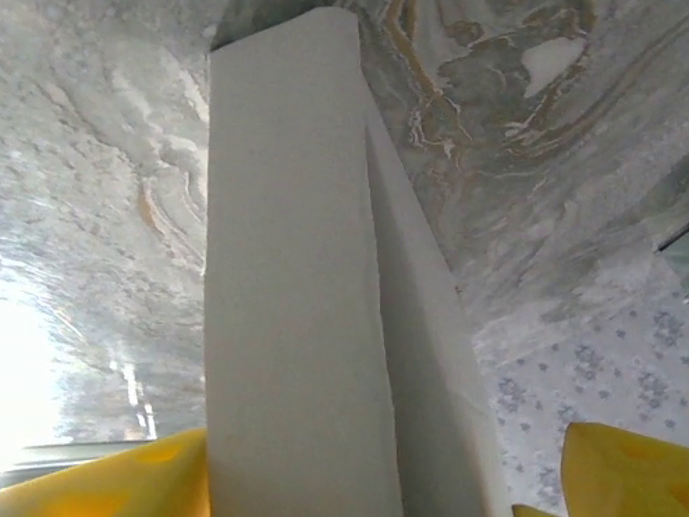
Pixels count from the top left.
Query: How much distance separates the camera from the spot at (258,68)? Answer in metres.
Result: Approximately 0.101m
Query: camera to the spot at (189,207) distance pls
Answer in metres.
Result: Approximately 0.150m
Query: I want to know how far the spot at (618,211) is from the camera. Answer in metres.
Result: Approximately 0.276m
